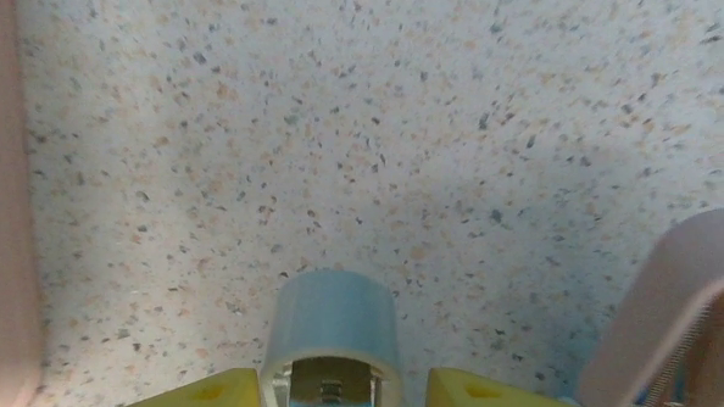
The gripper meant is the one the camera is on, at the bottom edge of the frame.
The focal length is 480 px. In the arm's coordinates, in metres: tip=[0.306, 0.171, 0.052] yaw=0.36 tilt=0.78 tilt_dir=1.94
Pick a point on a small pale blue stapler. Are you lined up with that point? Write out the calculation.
Small pale blue stapler: at (332, 328)
Where the gripper would land if lowered straight down: (342, 394)
Gap right in the picture: about -0.002 m
Gap up in the picture: about 0.010 m
Picture right, in the arm's axes = (cos(yaw), sin(yaw)) = (cos(0.36), sin(0.36)) = (0.936, 0.352)
Picture up, in the arm's axes = (-sin(yaw), cos(yaw)) = (-0.352, 0.936)
Move = gap right * picture right + gap up * picture up = -0.002 * (0.936, 0.352) + 0.010 * (-0.352, 0.936) = (-0.005, 0.009) m
Goal = tip + move = (0.306, 0.171) + (-0.005, 0.009) = (0.301, 0.180) m
Distance to move = sqrt((-0.005)^2 + 0.009^2) = 0.010 m
Lined up (within 0.02 m)? 0.010 < 0.02, so yes
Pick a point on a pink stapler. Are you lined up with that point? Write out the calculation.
Pink stapler: at (674, 322)
Where the gripper would land if lowered straight down: (342, 394)
Gap right in the picture: about 0.058 m
Gap up in the picture: about 0.011 m
Picture right, in the arm's axes = (cos(yaw), sin(yaw)) = (cos(0.36), sin(0.36)) = (0.936, 0.352)
Picture up, in the arm's axes = (-sin(yaw), cos(yaw)) = (-0.352, 0.936)
Move = gap right * picture right + gap up * picture up = 0.058 * (0.936, 0.352) + 0.011 * (-0.352, 0.936) = (0.050, 0.031) m
Goal = tip + move = (0.306, 0.171) + (0.050, 0.031) = (0.356, 0.202) m
Distance to move = sqrt(0.050^2 + 0.031^2) = 0.059 m
Lined up (within 0.02 m)? 0.059 >= 0.02, so no
